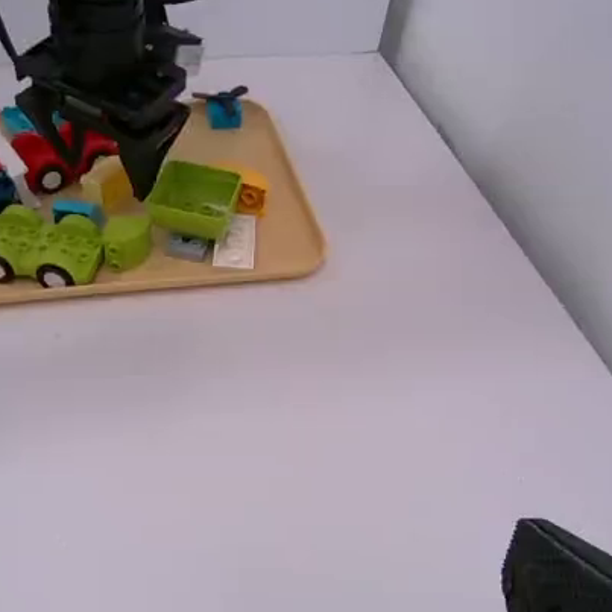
If the tan tray located at (289, 233) were moved to the right, would it end up farther from the gripper? True or false?
Answer: true
What direction should the gripper shift laterally to get closer to the green car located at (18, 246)?
Answer: left
